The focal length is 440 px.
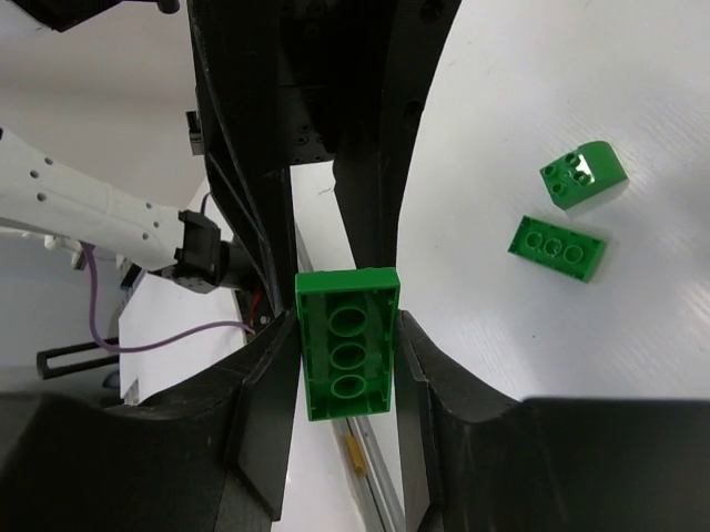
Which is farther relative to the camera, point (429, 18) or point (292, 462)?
point (292, 462)

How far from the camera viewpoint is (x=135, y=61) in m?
0.625

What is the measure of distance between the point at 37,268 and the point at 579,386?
2.595 metres

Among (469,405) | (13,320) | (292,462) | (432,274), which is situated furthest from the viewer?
(13,320)

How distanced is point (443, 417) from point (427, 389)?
18 millimetres

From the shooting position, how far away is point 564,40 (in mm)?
356

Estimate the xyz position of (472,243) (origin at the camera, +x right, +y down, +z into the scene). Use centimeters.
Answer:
(9.4, -1.7, 38.1)

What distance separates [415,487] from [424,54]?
0.122 metres

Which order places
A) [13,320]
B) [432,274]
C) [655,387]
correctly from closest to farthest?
[655,387]
[432,274]
[13,320]

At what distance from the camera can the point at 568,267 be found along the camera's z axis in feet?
1.015

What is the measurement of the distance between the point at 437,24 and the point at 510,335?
0.855 ft

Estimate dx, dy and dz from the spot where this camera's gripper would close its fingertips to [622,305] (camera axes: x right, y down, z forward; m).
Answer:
(0.178, 0.009, 0.138)

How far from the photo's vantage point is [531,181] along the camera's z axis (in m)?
0.352

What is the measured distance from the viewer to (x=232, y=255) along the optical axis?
0.562m

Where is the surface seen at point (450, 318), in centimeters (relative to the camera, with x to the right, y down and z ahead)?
(7.5, 4.9, 38.1)

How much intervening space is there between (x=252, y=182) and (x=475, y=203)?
0.927ft

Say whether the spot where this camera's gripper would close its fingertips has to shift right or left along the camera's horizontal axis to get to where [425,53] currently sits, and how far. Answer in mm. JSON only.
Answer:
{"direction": "right", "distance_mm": 25}

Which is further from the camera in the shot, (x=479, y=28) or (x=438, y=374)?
(x=479, y=28)

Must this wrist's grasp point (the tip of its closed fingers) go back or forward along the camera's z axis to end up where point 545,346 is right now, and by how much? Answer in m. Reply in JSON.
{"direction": "forward", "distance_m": 0.169}

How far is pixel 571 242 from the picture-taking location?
12.27 inches

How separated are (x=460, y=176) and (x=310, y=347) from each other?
0.992 ft

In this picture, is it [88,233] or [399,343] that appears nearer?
[399,343]

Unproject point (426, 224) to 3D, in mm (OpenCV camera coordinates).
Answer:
(60, -37, 422)

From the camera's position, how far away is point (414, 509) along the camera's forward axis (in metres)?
0.086

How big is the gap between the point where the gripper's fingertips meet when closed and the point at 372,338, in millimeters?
11

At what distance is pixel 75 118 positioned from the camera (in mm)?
656

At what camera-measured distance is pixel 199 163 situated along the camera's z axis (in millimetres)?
792
